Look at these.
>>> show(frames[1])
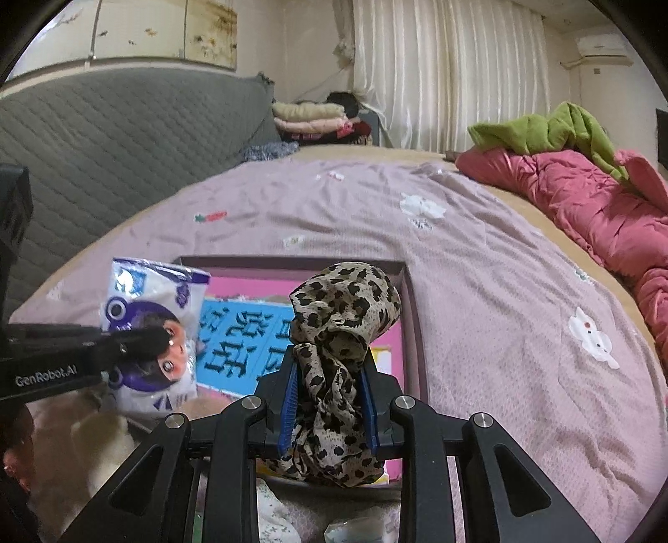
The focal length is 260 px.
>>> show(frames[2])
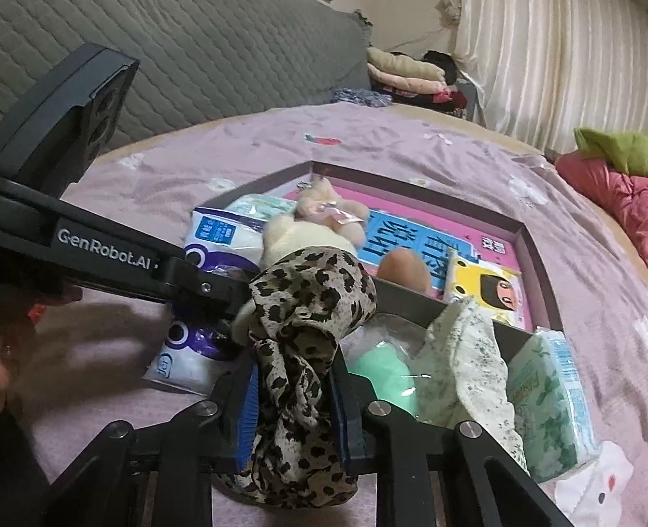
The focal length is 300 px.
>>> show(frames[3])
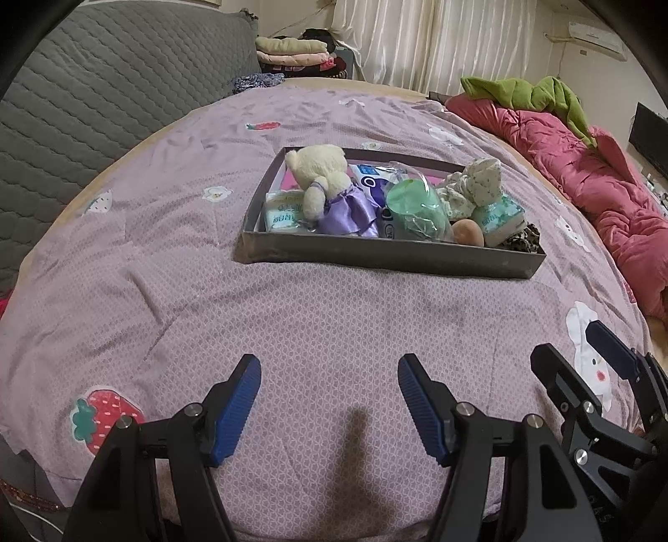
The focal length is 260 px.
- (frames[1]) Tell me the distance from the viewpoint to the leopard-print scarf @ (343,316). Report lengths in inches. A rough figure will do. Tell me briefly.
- 4 inches.
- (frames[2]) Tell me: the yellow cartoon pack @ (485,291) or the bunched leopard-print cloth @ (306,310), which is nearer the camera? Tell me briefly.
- The bunched leopard-print cloth is closest.
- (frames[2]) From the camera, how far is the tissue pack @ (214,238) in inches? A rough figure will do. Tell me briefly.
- 6 inches from the camera.
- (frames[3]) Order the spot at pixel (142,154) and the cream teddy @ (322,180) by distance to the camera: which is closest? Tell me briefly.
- The cream teddy @ (322,180), it seems.
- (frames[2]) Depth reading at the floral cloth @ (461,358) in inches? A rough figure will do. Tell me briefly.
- 5 inches.
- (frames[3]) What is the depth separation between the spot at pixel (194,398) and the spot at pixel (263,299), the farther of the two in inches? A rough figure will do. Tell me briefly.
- Depth difference is 2 inches.
